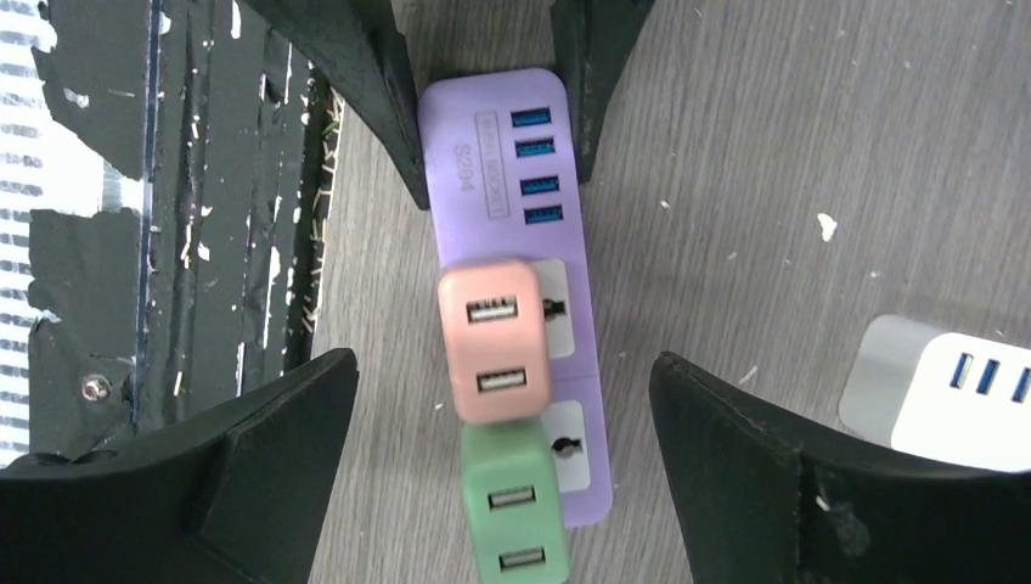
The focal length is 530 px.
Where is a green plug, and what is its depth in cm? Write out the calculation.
Pixel: (516, 511)
Edge pixels: (465, 513), (558, 496)
Apparent size = sqrt((558 - 465)^2 + (513 - 496)^2) = 95 px
Physical size ≈ 2.5 cm
Depth = focal length * physical size / apparent size = 530 * 2.5 / 95 = 13.9 cm
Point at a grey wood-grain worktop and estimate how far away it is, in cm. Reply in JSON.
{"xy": [755, 147], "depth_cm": 19.6}
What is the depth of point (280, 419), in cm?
10.2
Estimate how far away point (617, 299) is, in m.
0.21
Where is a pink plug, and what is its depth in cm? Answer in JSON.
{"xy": [493, 342], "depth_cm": 12.8}
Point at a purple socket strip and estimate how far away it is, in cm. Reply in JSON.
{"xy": [501, 156], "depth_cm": 16.8}
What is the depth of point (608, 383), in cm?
21.2
